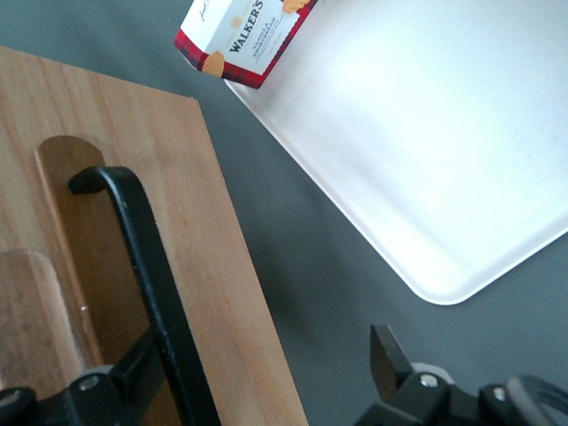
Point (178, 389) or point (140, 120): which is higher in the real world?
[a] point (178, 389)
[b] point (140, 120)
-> a
